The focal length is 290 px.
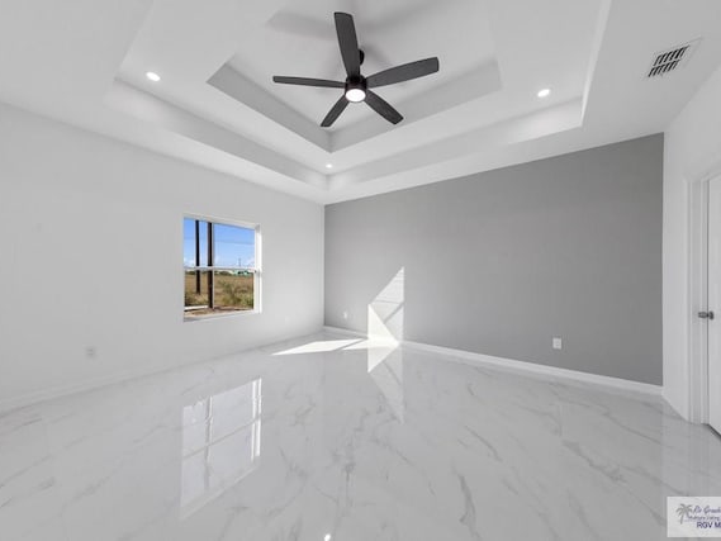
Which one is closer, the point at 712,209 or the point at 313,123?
the point at 712,209

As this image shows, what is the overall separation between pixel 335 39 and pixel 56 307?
3404 mm

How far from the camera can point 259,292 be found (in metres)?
4.53

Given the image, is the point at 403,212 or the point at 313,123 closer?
the point at 313,123

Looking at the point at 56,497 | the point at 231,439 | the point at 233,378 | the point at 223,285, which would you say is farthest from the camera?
the point at 223,285

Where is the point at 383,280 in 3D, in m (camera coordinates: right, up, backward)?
(0.38, -0.17, -4.84)

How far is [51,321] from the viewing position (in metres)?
2.55

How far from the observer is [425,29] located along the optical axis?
224 centimetres

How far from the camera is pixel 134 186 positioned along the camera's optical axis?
10.1ft

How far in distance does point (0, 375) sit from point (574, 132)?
18.0 ft

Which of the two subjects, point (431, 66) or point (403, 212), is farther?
point (403, 212)

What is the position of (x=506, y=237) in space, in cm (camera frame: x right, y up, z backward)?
(186, 42, -371)

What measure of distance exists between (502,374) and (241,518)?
299 cm

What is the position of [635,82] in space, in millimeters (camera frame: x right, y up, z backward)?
(1970, 1348, -2095)

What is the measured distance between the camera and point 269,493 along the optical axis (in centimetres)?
152

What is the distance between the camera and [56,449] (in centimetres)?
185

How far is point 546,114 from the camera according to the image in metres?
2.87

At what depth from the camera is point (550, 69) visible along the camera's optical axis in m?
2.30

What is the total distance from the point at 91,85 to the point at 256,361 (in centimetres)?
312

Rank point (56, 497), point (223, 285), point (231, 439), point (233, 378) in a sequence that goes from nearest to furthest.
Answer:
1. point (56, 497)
2. point (231, 439)
3. point (233, 378)
4. point (223, 285)

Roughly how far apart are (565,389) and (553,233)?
170 cm

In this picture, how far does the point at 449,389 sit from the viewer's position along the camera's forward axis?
9.58ft

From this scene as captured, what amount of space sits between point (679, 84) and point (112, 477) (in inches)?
177
